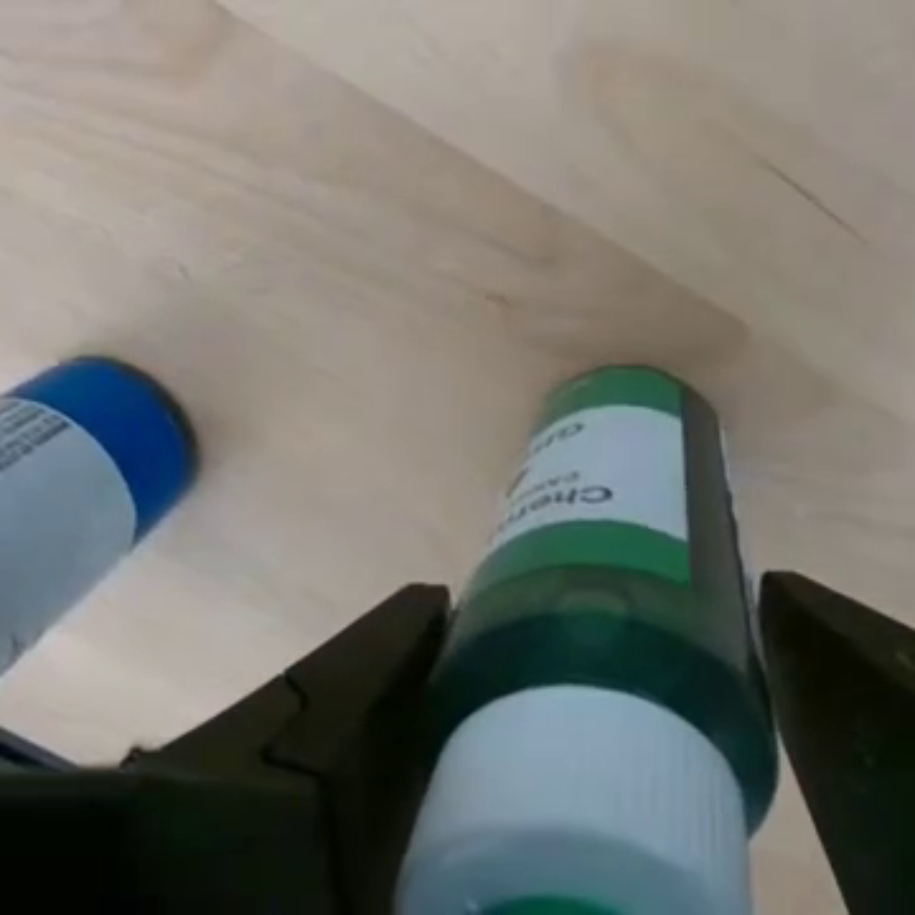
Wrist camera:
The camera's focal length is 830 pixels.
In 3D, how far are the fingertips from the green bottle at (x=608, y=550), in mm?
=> 25 mm
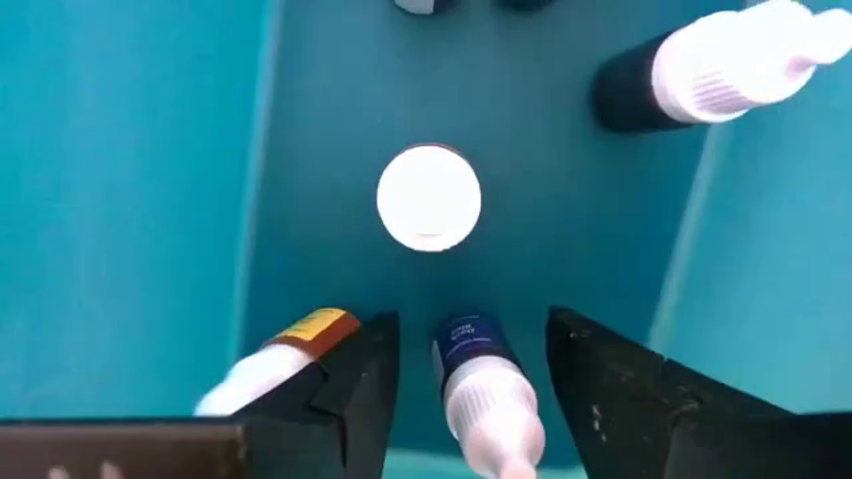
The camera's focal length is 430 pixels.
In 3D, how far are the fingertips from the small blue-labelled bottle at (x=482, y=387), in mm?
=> 32 mm
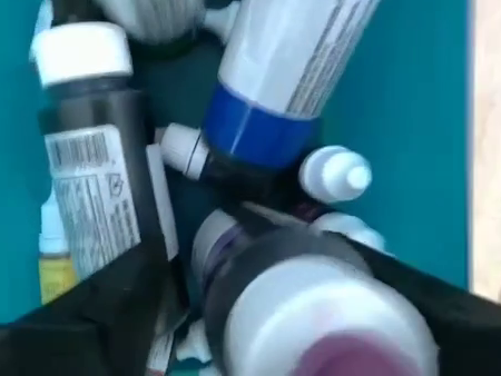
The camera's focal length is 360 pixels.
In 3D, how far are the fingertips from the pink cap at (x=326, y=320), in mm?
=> 59 mm
